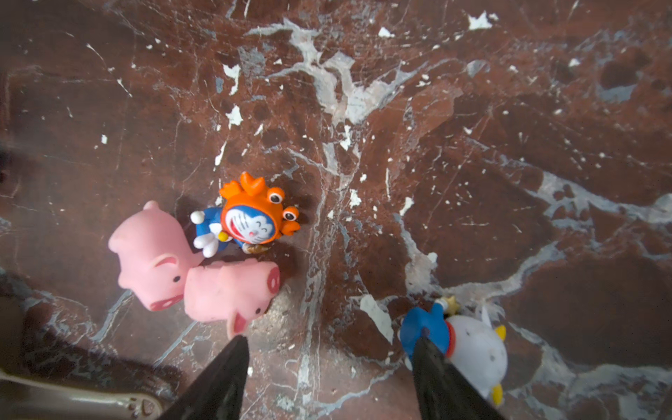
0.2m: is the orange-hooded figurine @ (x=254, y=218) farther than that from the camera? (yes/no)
No
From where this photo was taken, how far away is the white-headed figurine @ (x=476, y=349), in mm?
101mm
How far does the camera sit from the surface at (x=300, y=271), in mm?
133mm
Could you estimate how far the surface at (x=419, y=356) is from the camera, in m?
0.087m
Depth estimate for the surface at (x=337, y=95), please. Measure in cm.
13.3cm
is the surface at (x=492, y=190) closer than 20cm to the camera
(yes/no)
Yes
